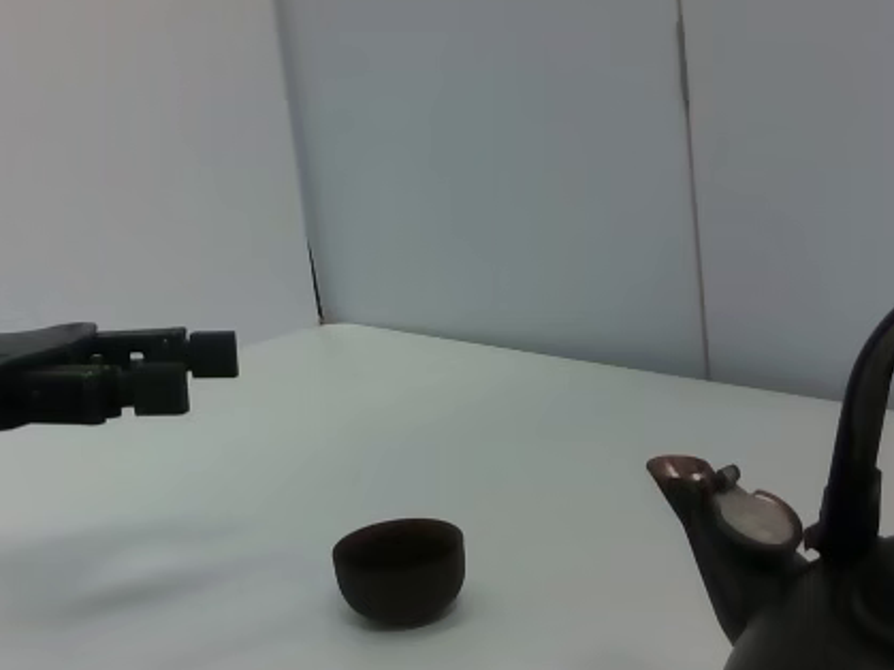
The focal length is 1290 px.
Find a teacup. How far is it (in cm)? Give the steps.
Pixel: (402, 568)
Endpoints: (336, 573), (464, 573)
Size in pixels = 464 - 336 = 128 px
Actual size ~ 4.9 cm
Depth = focal length * actual size / size in pixels = 1290 * 4.9 / 128 = 49.4 cm
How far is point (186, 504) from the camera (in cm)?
66.5
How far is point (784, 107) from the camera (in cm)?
67.1
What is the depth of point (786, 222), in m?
0.690
